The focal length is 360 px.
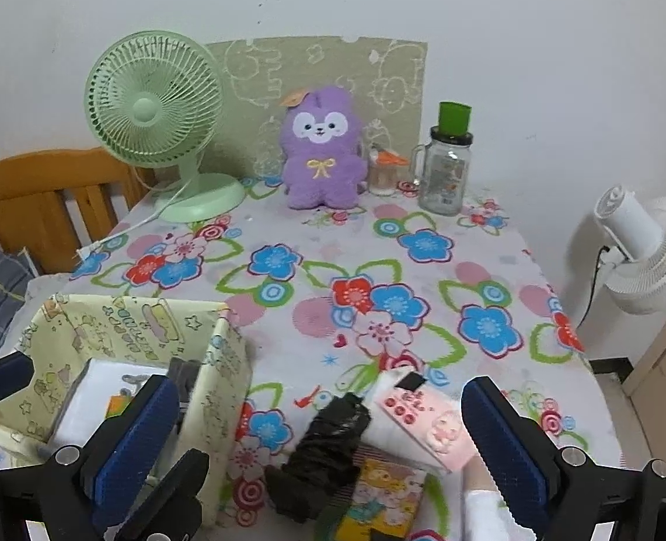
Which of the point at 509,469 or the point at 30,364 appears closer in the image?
the point at 509,469

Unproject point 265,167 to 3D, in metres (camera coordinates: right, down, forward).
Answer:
(-0.138, -0.213, 0.712)

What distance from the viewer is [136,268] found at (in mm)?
473

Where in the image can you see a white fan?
(649, 253)

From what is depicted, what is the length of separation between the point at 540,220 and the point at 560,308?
1.364 ft

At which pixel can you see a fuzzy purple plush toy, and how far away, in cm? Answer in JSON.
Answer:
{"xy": [320, 154], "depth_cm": 56.6}

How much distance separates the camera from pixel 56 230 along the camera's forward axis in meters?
0.765

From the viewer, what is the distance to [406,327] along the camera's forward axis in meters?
0.391

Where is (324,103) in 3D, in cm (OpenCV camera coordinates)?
(-1.3, -29.7, 58.9)

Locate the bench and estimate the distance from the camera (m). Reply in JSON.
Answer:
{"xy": [58, 210], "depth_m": 0.730}

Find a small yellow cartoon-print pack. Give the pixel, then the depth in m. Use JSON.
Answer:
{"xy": [381, 510], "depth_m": 0.212}

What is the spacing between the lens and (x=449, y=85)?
0.592 m

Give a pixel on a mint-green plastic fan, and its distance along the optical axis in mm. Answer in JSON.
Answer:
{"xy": [156, 113], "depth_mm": 419}

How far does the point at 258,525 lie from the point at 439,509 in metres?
0.141

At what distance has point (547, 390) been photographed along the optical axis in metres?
0.314

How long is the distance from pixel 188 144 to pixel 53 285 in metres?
0.423

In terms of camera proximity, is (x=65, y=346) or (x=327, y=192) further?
(x=327, y=192)

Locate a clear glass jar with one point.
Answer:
[445,171]

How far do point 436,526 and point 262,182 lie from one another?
64.7 centimetres

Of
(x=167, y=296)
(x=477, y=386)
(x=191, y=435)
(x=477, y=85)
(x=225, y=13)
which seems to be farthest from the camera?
(x=477, y=85)

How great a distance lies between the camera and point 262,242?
1.717 ft

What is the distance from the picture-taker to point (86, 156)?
2.094ft

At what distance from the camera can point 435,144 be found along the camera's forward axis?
1.784 feet
